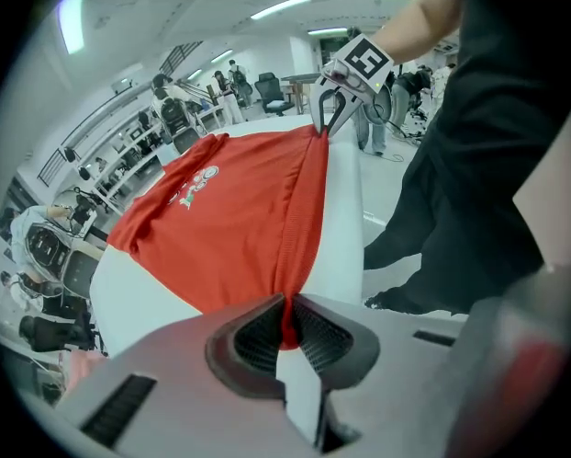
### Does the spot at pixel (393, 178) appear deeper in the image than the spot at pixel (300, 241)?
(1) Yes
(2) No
1

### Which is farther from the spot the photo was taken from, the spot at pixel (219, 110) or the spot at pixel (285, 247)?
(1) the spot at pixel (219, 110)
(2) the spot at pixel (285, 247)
1

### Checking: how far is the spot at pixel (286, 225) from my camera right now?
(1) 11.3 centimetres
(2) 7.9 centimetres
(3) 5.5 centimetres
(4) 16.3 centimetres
4

